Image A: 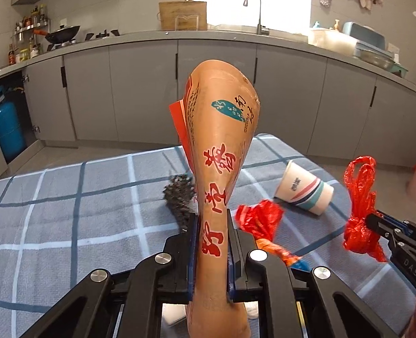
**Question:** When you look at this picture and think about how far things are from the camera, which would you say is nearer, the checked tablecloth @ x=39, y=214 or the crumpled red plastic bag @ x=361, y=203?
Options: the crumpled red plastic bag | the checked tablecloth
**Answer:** the crumpled red plastic bag

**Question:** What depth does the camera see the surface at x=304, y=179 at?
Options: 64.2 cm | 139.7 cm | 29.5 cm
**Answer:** 29.5 cm

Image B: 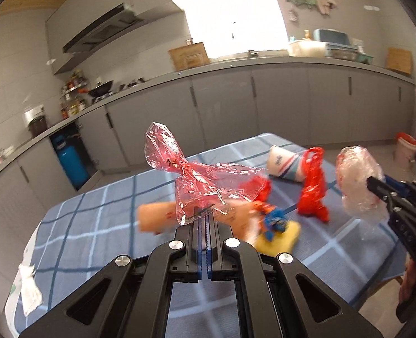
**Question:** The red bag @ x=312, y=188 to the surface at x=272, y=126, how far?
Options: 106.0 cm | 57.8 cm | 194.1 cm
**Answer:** 106.0 cm

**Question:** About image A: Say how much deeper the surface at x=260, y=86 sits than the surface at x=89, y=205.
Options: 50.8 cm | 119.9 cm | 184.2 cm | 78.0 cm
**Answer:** 78.0 cm

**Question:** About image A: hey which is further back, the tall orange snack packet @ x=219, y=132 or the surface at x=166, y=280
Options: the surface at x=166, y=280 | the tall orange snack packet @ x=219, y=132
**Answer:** the tall orange snack packet @ x=219, y=132

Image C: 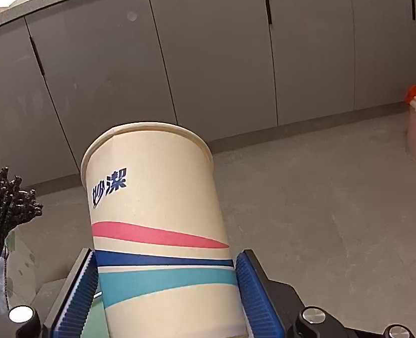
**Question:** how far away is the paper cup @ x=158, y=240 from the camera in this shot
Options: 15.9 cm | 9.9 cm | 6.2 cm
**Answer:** 9.9 cm

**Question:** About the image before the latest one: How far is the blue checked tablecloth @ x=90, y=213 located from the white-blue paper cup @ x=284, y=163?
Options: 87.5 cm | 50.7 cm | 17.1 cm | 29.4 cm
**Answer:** 50.7 cm

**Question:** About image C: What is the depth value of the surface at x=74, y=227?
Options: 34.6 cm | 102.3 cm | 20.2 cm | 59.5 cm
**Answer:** 102.3 cm

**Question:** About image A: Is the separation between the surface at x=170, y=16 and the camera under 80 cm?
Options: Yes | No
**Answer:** No

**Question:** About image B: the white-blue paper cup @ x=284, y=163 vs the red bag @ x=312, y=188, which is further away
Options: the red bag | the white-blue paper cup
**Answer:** the white-blue paper cup

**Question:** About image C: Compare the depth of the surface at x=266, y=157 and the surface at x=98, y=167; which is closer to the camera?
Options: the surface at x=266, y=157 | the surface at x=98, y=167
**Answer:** the surface at x=98, y=167

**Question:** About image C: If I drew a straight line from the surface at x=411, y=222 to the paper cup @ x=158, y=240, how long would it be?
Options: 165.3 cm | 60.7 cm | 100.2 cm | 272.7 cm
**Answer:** 100.2 cm

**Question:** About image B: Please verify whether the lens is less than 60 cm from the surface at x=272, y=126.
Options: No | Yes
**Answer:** No

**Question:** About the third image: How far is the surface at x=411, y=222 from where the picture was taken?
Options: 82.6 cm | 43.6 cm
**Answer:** 82.6 cm

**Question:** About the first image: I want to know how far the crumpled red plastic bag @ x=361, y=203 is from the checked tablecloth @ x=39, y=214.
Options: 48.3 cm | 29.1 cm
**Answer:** 48.3 cm

